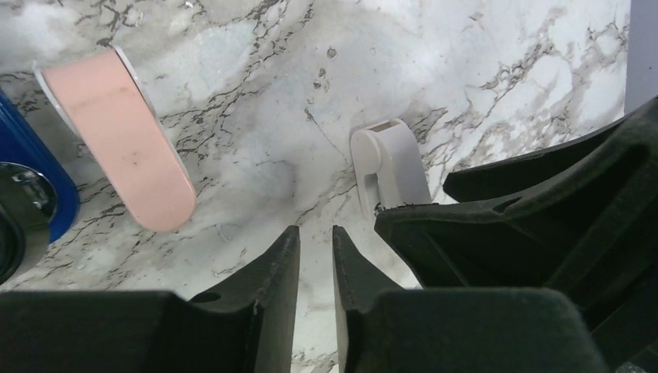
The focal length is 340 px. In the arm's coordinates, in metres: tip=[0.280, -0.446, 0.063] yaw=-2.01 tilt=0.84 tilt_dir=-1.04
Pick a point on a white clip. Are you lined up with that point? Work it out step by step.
White clip: pixel (391, 182)
Where the gripper would land if it went straight down: (276, 210)
Gap right in the picture ≈ 0.055 m
Gap up in the picture ≈ 0.015 m
Picture right, in the arm's axes = (cos(yaw), sin(yaw)) = (cos(-2.01), sin(-2.01)) = (-0.425, -0.905)
Picture up, in the arm's axes = (-sin(yaw), cos(yaw)) = (0.905, -0.425)
Move = gap right * picture right + gap up * picture up = 0.055 * (-0.425, -0.905) + 0.015 * (0.905, -0.425) = (-0.010, -0.056) m
Goal = tip + move = (0.280, -0.446) + (-0.010, -0.056) = (0.270, -0.502) m
Length of the move = sqrt((-0.010)^2 + (-0.056)^2) = 0.057 m
Lined up (within 0.02 m)? 0.057 >= 0.02, so no
